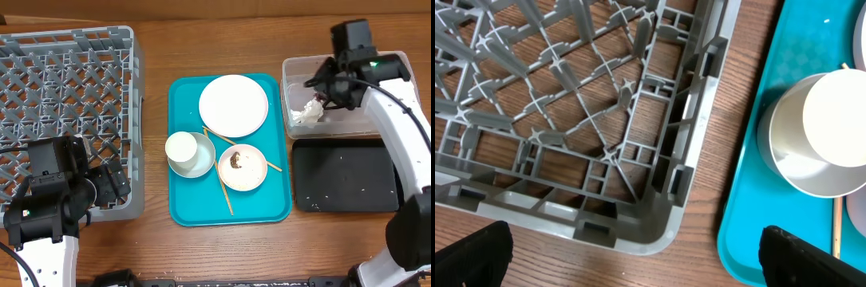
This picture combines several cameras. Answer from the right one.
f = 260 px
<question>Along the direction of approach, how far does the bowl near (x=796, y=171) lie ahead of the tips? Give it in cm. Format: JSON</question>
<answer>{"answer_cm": 17.4}</answer>
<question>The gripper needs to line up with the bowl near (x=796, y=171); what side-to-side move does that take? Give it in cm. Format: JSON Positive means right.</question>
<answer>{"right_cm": 17.7}</answer>
